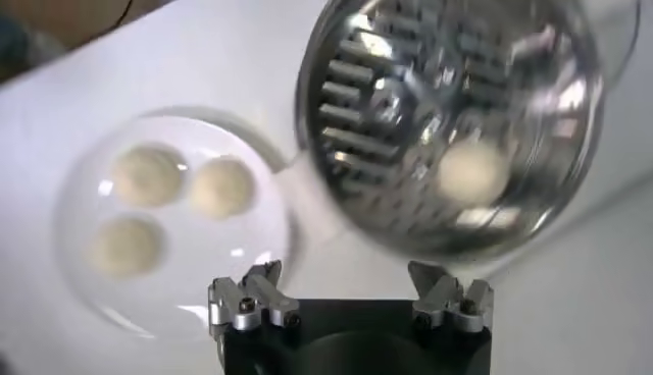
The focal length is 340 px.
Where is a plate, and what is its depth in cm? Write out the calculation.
Location: (153, 304)
Endpoints: (85, 303), (247, 145)
Span in pixels = sqrt((247 - 85)**2 + (303 - 145)**2) = 226 px
True span ~ 32.5 cm
Depth = focal length * true span / span in pixels = 340 * 32.5 / 226 = 48.9 cm
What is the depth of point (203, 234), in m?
0.487
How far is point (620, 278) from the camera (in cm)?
61.4
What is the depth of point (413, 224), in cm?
37.9
